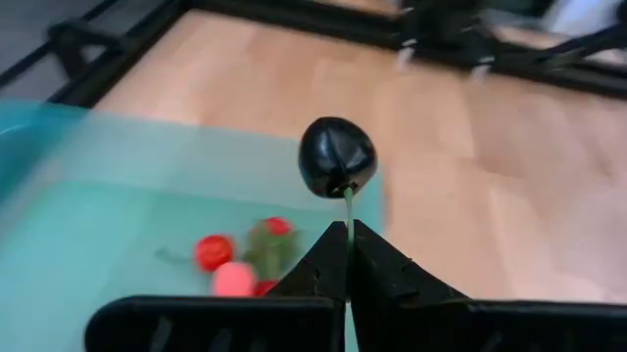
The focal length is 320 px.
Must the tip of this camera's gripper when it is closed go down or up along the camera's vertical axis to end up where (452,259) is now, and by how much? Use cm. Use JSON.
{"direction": "down", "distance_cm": 4.5}

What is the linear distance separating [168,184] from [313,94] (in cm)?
18.8

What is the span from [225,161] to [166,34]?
0.885 ft

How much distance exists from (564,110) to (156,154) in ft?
1.600

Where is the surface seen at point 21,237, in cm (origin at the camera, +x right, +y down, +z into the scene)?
(-20.3, 4.0, 21.5)

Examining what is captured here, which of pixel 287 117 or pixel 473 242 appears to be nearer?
pixel 473 242

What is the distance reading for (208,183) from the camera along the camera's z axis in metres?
0.251

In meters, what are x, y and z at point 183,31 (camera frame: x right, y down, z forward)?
(-0.174, -0.193, 0.412)

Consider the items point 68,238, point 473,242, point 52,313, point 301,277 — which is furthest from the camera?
point 473,242

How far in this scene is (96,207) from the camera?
0.780ft

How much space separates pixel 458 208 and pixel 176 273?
0.237m

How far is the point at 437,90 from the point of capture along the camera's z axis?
0.405 m

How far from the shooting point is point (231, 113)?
325mm

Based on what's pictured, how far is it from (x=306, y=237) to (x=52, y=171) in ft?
0.686

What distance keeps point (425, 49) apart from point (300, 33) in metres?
0.176

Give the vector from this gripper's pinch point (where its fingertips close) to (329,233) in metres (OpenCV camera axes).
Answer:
(-0.006, -0.003, -0.018)

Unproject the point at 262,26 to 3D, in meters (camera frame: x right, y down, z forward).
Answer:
(-0.077, -0.216, 0.447)

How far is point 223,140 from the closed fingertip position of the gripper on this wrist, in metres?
0.146

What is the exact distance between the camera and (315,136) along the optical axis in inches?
3.82

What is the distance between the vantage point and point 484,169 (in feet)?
1.060

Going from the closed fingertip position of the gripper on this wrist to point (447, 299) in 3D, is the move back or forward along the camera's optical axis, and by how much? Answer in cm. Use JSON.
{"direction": "back", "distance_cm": 5.3}

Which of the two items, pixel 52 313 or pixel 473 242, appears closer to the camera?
pixel 52 313

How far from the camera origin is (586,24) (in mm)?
509

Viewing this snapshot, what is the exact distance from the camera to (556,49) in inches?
16.88

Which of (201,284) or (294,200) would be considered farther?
(294,200)

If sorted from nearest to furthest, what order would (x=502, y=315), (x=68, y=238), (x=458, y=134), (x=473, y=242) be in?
1. (x=502, y=315)
2. (x=68, y=238)
3. (x=473, y=242)
4. (x=458, y=134)

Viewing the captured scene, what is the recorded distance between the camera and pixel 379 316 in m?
0.066
